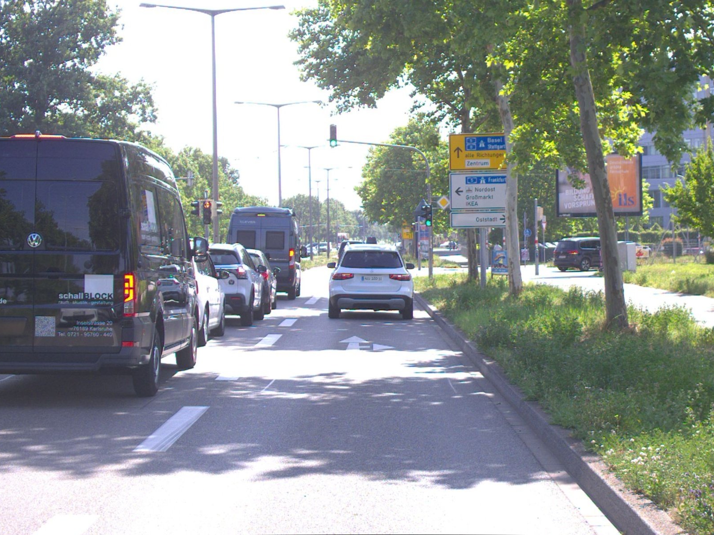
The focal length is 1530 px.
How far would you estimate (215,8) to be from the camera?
183 feet

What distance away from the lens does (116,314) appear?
14.3 meters

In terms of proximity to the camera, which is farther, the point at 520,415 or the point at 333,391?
the point at 333,391

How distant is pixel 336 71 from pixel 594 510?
41.1 meters

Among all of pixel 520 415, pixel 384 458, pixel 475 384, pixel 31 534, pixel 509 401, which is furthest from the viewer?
pixel 475 384

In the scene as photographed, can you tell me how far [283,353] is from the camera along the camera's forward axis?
21.6 metres

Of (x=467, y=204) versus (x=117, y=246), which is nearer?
(x=117, y=246)

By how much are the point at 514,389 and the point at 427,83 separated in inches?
1275

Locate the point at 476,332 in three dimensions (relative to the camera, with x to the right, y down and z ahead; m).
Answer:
(1.91, 1.04, 24.48)

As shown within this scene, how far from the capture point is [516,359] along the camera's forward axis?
17897mm

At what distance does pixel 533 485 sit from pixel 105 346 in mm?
5523

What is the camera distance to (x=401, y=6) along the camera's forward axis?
116 feet

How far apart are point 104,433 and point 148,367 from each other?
7.09 ft

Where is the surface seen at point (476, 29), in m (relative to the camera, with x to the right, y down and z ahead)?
(2.77, -5.50, 35.49)

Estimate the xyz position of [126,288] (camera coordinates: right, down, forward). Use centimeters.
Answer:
(-217, 20, 1439)

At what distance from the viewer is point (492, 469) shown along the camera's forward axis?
10.8 m

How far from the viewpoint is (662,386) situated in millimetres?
11865

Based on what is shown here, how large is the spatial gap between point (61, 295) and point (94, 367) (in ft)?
2.47

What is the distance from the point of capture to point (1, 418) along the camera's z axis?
528 inches

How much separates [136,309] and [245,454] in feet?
10.5

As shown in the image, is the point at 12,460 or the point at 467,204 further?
the point at 467,204

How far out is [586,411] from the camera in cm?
1182

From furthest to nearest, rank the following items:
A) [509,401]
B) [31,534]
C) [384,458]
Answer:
[509,401] > [384,458] > [31,534]
